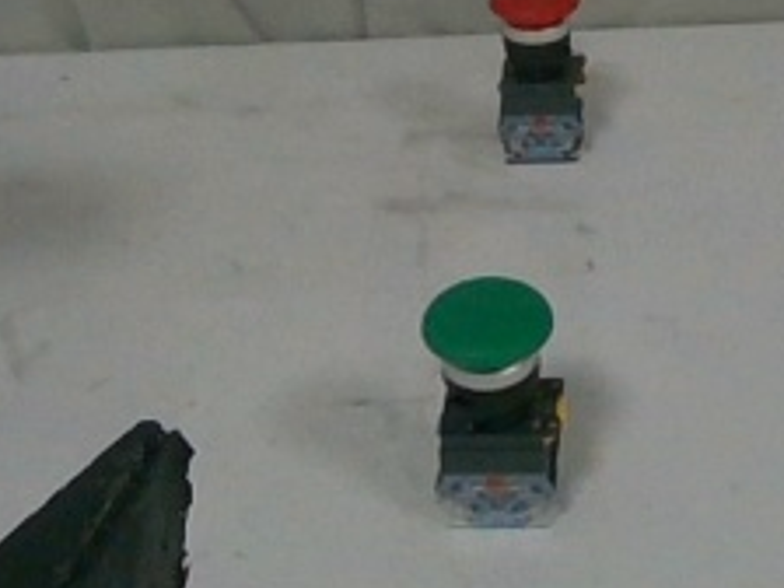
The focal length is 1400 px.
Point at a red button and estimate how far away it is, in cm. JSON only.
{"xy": [533, 1], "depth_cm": 58.4}
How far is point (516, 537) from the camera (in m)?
0.433
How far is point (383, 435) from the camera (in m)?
0.472
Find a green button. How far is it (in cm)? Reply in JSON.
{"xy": [488, 323], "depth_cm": 40.3}
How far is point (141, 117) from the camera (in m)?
0.658
